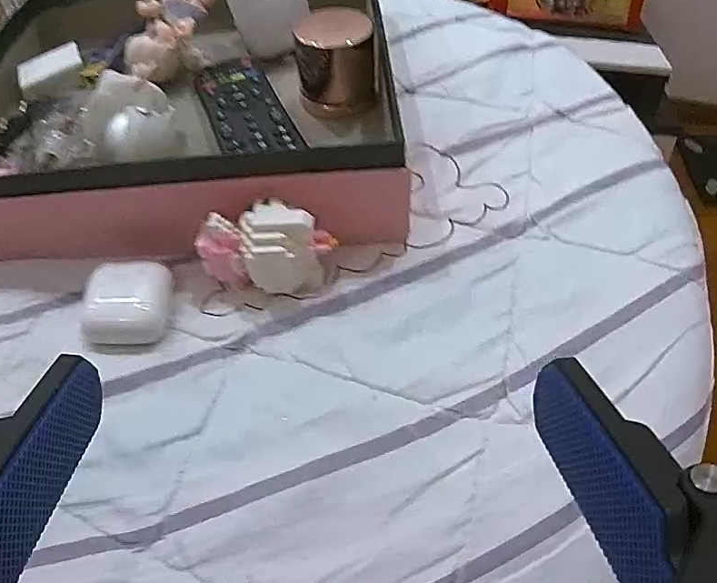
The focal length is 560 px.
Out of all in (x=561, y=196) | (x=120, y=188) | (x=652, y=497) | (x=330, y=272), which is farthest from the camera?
(x=561, y=196)

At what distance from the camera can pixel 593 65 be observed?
87.4 cm

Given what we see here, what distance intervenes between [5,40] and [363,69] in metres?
0.274

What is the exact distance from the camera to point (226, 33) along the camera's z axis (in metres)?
0.380

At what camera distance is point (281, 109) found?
298 millimetres

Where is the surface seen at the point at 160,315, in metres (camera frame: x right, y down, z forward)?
(-0.086, 0.012, 0.235)

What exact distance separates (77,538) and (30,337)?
104 millimetres

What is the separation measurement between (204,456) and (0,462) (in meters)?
0.139

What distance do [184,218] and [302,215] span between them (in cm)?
5.9

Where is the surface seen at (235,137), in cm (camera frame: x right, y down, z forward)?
(-6.5, -8.1, 28.5)

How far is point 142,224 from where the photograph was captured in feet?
0.809

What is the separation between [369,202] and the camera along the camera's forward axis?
24.4 centimetres

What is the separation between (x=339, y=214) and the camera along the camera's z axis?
0.248m

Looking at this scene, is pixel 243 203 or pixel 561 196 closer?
pixel 243 203

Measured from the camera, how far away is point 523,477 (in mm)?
197

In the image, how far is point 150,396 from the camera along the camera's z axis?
8.74 inches

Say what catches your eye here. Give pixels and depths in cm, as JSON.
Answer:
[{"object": "copper-lidded jar", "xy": [335, 65], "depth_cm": 28.6}, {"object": "pink-and-white block toy", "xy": [273, 247], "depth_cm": 22.7}, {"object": "remote", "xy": [247, 109], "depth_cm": 30.1}, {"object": "pink box", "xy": [141, 213], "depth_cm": 24.0}, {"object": "white earbud case", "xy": [129, 301], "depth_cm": 23.1}]

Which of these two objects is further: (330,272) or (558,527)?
(330,272)
